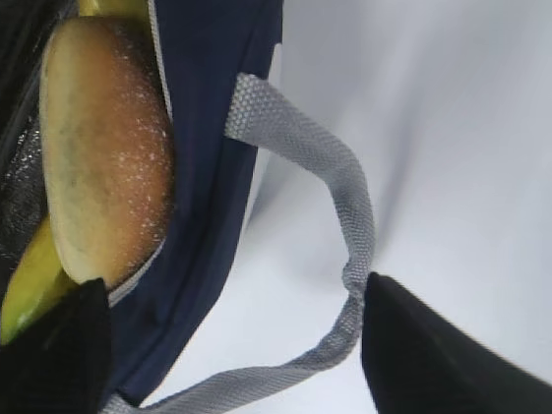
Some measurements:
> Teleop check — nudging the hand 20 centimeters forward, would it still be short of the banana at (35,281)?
nope
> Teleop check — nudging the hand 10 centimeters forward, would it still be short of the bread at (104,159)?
nope
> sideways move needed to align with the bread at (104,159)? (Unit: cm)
Best guess: 4.4 centimeters to the left.
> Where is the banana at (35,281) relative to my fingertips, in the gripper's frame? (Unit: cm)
Shift 8.7 centimeters to the left, 4.4 centimeters down and 8.5 centimeters forward.
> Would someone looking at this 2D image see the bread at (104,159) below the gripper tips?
Nope.
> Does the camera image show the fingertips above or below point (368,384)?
The fingertips appear above point (368,384) in the camera image.
